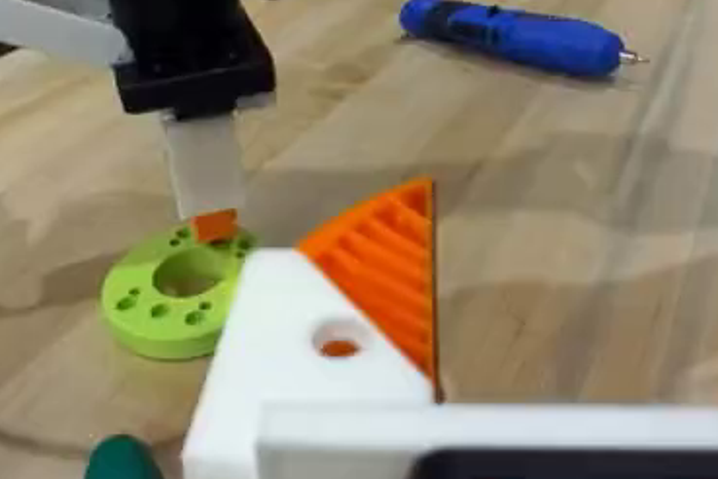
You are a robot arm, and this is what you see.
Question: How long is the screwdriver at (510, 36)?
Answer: 22 centimetres or so.

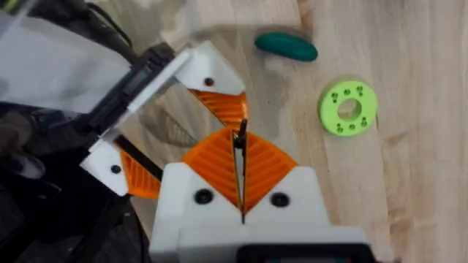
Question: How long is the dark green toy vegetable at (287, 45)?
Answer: 9 centimetres or so.

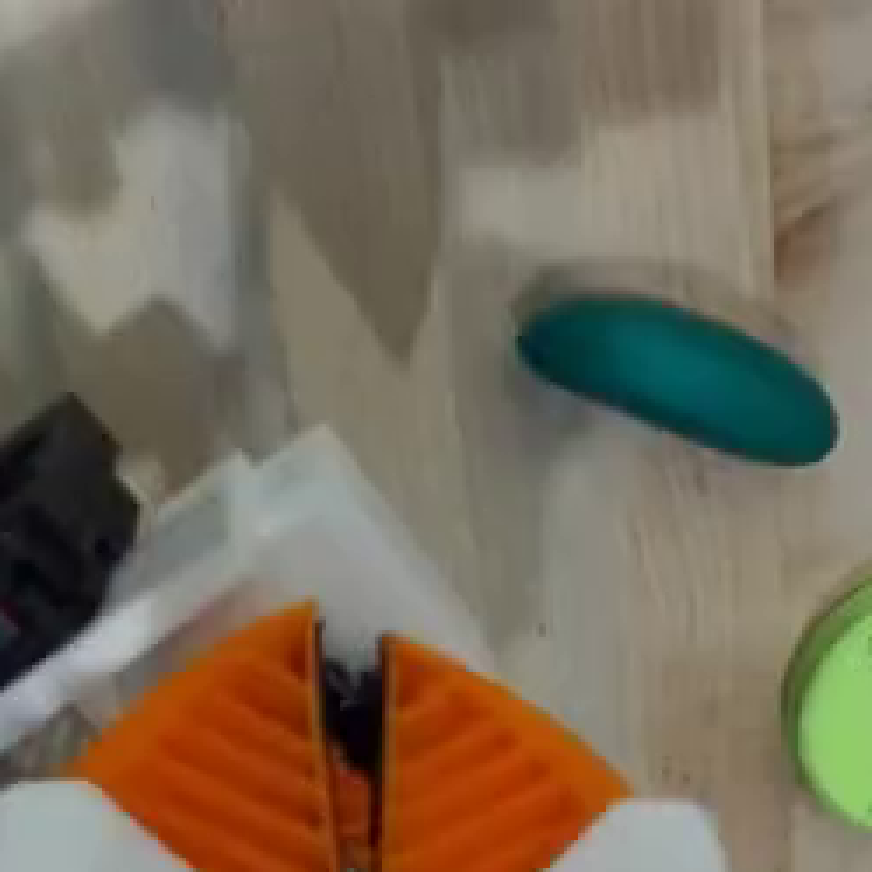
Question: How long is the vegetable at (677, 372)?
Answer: 9 centimetres or so.

